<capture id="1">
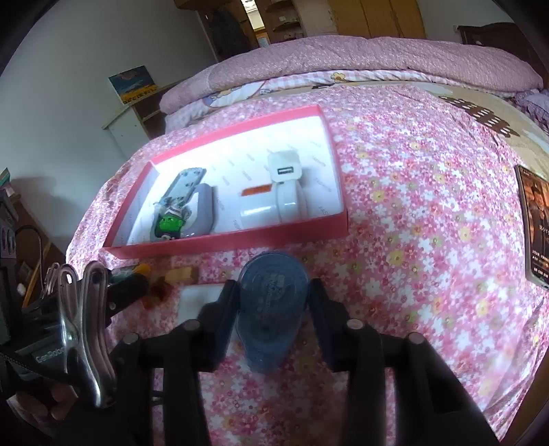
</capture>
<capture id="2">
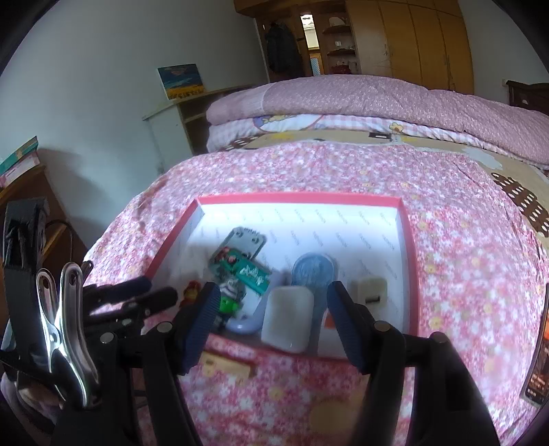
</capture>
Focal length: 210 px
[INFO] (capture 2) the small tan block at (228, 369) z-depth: 15.2 centimeters.
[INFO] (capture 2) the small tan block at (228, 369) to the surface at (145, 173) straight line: 160.4 centimeters.
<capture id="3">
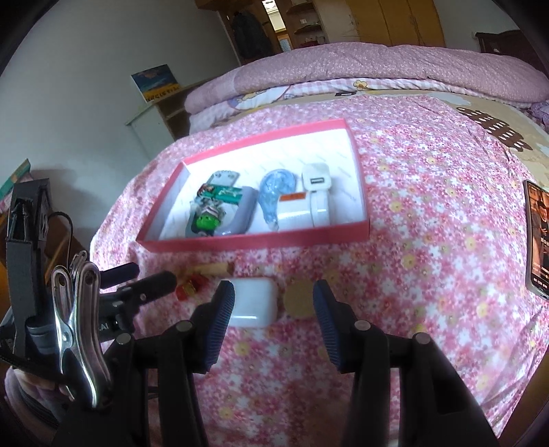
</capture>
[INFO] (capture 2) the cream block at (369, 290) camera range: 14.2 centimeters.
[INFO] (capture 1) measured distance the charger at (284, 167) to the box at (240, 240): 6.7 centimeters.
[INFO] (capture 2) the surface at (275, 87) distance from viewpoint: 69.8 centimeters.
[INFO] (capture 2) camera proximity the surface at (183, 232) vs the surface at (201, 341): The surface at (201, 341).
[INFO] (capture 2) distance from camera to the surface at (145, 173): 133.2 centimeters.
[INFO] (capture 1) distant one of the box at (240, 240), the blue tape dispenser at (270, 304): The box.
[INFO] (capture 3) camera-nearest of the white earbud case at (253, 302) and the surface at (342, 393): The surface at (342, 393).
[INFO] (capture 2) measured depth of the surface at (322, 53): 224.3 centimeters.
